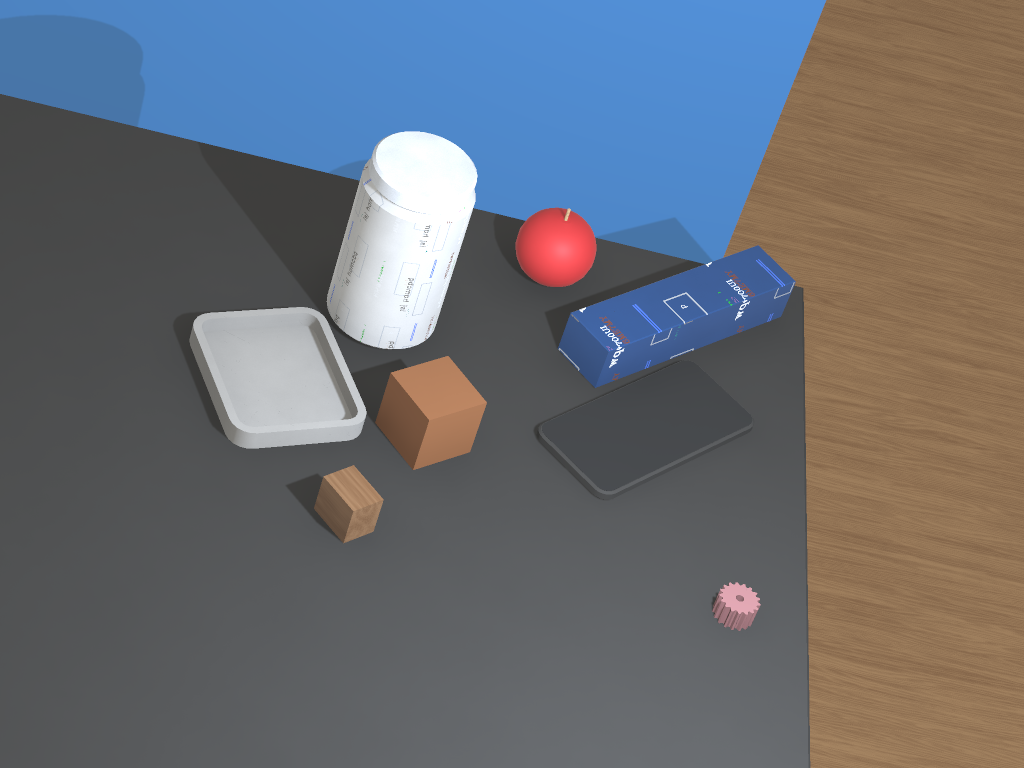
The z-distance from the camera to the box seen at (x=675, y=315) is 2.1m.
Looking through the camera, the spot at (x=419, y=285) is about 2.0m away.
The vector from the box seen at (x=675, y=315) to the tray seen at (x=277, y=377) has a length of 0.3m.
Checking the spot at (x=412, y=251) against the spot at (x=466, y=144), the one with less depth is the spot at (x=412, y=251).
